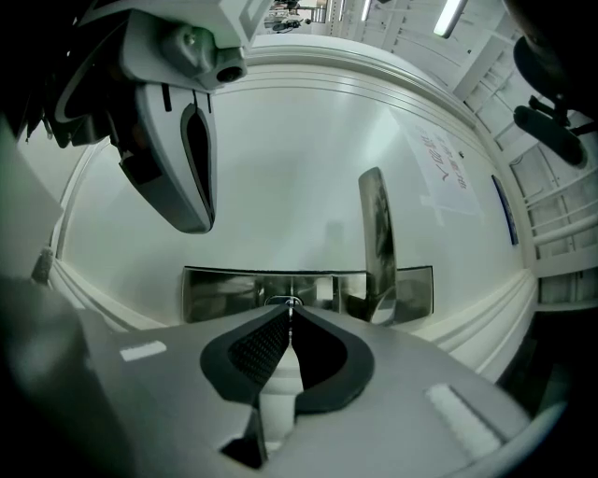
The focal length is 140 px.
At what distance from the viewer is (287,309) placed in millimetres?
103

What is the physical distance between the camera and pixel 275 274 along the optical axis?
0.484ft

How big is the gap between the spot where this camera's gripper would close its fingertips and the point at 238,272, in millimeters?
77

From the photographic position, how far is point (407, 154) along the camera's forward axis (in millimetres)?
209

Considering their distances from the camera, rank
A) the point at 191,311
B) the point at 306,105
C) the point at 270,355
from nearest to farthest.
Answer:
the point at 270,355 < the point at 191,311 < the point at 306,105

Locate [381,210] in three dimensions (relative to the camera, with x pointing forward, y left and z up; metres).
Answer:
(0.100, -0.066, 0.020)

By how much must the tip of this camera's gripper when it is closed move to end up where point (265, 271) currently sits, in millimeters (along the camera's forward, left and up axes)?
(47, 29, 13)

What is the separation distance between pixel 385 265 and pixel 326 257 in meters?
0.075

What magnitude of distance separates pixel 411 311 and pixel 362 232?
123 mm

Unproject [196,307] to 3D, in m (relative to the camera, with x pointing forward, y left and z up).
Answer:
(0.132, 0.117, -0.083)

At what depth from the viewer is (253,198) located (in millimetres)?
175

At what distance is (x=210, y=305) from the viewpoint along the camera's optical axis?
0.133 meters

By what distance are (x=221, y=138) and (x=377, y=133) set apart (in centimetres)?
29.1

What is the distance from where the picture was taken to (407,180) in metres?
0.192

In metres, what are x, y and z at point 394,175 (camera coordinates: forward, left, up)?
(0.193, -0.158, 0.098)

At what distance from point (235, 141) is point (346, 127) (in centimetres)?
20.0

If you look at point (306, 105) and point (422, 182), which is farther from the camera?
point (306, 105)

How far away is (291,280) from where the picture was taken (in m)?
0.143

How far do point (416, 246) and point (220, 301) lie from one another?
0.852 ft

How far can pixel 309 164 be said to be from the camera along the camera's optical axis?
0.191 metres

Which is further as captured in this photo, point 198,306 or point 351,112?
point 351,112

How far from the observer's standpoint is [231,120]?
216 mm

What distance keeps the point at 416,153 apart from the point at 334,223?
0.825 feet

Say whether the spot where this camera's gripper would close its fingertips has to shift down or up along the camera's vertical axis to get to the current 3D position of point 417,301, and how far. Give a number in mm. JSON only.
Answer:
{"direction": "down", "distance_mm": 32}

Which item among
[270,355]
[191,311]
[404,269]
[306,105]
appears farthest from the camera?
[306,105]

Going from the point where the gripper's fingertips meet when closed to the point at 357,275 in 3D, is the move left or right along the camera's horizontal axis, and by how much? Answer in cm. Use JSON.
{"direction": "right", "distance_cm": 7.2}
